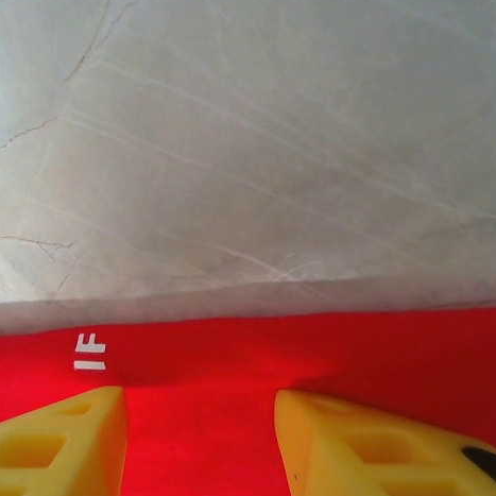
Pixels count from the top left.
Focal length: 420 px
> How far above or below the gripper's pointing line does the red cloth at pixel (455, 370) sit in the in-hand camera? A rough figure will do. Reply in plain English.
24 millimetres up in the tool frame.
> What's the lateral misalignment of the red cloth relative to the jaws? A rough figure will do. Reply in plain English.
41 millimetres to the right to line up with the red cloth.
